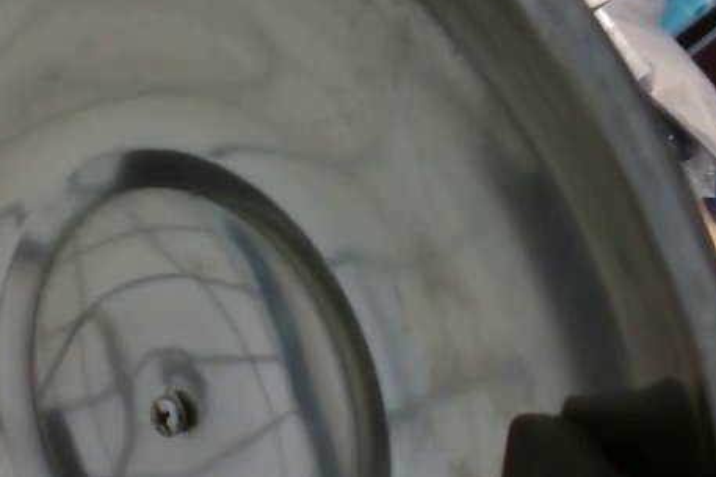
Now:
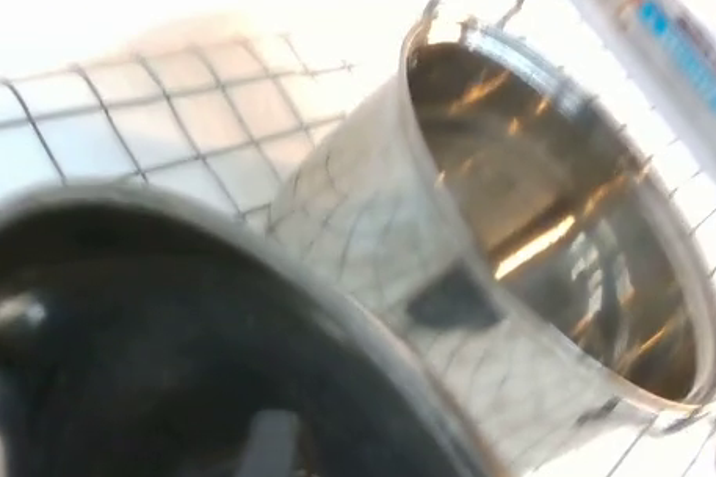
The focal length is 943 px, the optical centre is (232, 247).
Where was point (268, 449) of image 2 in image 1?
on the gripper
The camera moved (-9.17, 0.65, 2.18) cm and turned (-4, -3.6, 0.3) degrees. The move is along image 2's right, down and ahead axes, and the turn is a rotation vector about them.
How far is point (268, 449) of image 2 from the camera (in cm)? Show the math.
Same point in image 1: it moves with the camera, so can't triangulate
Depth ≈ 9.9 cm
